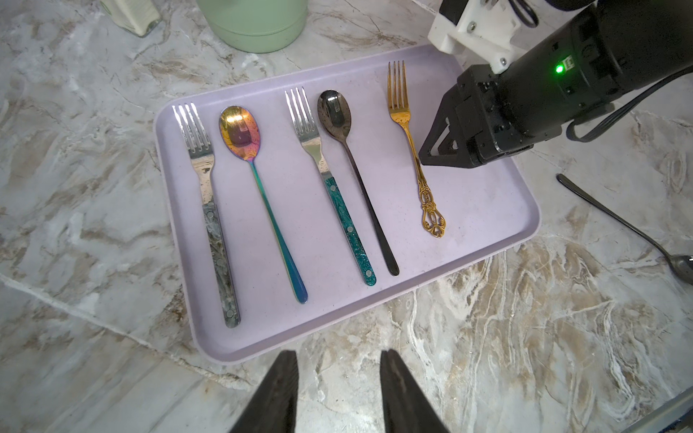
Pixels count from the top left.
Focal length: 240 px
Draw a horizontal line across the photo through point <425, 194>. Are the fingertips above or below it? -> The fingertips appear below point <425, 194> in the photo.
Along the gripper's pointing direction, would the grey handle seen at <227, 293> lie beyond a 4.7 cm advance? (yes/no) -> Yes.
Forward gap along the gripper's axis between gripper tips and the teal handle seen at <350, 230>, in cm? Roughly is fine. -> The forward offset of the teal handle seen at <350, 230> from the gripper's fingertips along the approach axis is 16 cm.
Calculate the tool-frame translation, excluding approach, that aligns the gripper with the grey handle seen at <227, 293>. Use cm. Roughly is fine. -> The sideways and vertical offset from the gripper's axis to the grey handle seen at <227, 293> is 11 cm left and 7 cm down.
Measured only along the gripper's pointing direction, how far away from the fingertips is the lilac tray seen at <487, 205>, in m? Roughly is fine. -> In the pointing direction, the distance still to close between the jaws and the lilac tray seen at <487, 205> is 0.20 m.
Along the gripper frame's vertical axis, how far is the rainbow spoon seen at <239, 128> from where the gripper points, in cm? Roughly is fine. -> The up/down offset of the rainbow spoon seen at <239, 128> from the tool axis, in the gripper's frame, is 5 cm up.
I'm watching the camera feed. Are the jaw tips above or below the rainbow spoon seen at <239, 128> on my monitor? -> In the image, the jaw tips are below the rainbow spoon seen at <239, 128>.
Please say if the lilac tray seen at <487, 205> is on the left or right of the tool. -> Horizontally, the lilac tray seen at <487, 205> is offset from the gripper to the right.
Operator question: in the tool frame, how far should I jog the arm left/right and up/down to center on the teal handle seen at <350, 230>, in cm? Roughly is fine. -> The alignment correction needed for the teal handle seen at <350, 230> in the gripper's own frame is 1 cm right and 3 cm down.
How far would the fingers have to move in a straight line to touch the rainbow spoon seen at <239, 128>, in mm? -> Right now, the rainbow spoon seen at <239, 128> is 241 mm from the gripper tips.
